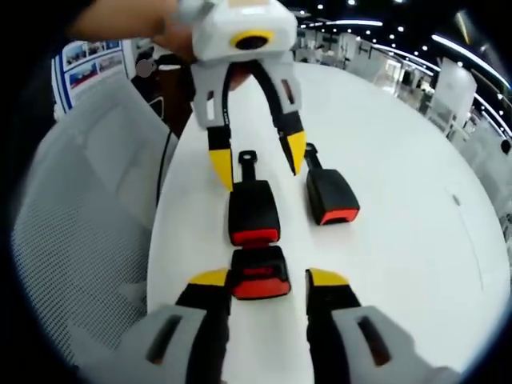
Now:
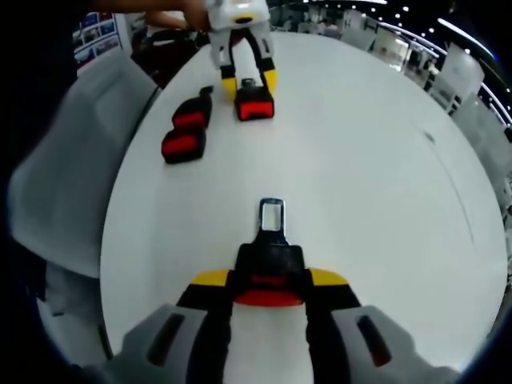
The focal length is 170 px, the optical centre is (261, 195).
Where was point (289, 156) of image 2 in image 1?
[370, 273]
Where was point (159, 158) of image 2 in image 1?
hidden
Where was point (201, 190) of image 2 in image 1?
[290, 329]
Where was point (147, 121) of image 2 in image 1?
[168, 195]
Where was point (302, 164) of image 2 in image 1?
[381, 279]
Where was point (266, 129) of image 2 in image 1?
[343, 236]
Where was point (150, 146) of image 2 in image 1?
[186, 249]
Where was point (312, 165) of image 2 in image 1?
[388, 278]
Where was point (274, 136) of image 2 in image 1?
[353, 247]
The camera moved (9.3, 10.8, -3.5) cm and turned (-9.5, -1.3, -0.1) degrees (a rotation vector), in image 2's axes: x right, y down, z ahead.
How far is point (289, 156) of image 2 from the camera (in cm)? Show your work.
Match in image 1: (370, 273)
Lens distortion: too large to triangulate
Depth ~ 19.1 cm
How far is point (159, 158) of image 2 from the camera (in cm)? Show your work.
Match in image 1: hidden, so can't triangulate
Depth ~ 19.8 cm
